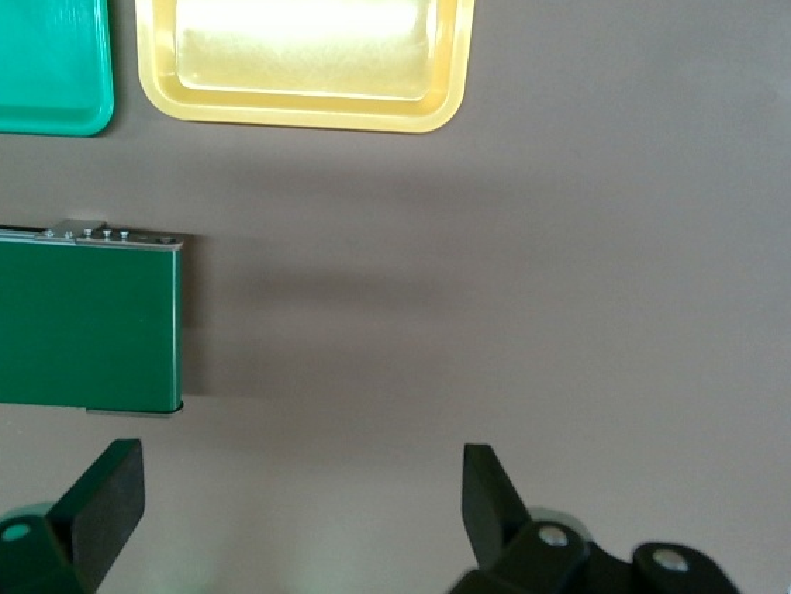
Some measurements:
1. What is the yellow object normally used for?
It is a tray used for holding or carrying items.
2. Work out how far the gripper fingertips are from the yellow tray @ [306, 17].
389 mm
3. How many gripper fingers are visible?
Two fingers
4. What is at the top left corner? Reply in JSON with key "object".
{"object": "green tray"}
